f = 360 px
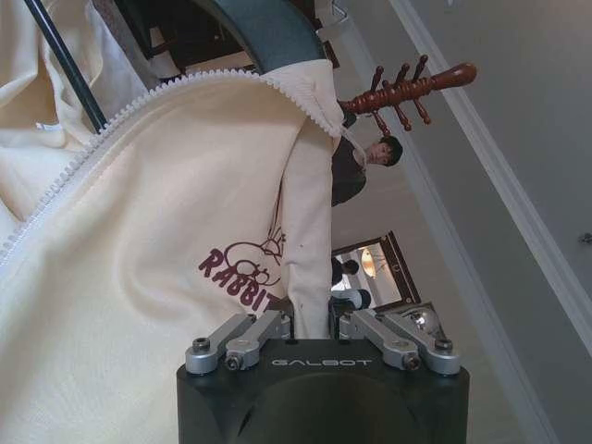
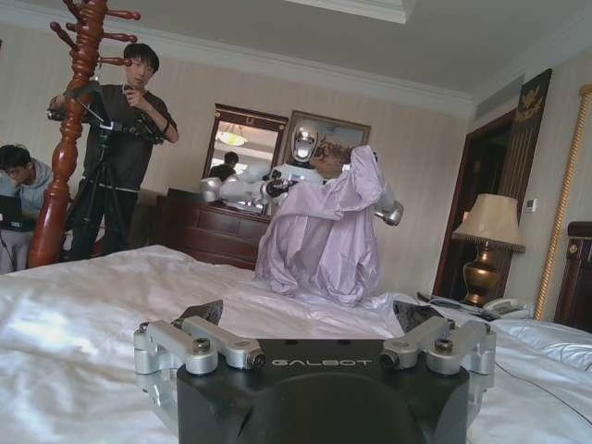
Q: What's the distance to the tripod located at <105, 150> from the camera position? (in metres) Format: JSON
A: {"result_m": 2.12}
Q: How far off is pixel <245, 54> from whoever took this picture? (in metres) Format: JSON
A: {"result_m": 3.71}
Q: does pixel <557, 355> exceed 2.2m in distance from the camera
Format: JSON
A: {"result": false}
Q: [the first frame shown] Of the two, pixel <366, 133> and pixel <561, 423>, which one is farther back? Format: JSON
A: {"result": "pixel <366, 133>"}
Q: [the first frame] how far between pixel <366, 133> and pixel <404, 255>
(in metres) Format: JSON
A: {"result_m": 1.53}
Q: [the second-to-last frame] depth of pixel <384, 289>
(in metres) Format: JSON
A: {"result_m": 3.50}
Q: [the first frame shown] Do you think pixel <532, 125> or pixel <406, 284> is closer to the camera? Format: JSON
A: {"result": "pixel <532, 125>"}
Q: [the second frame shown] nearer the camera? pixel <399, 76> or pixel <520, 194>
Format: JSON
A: {"result": "pixel <520, 194>"}
